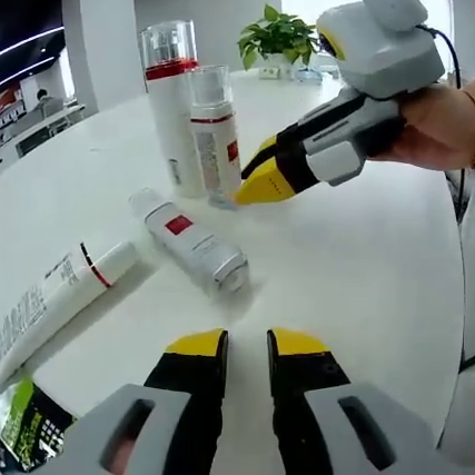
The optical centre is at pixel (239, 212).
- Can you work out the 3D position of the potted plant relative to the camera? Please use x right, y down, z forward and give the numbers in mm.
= (147, -791, 775)
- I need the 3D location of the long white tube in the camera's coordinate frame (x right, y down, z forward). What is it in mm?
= (-122, 50, 116)
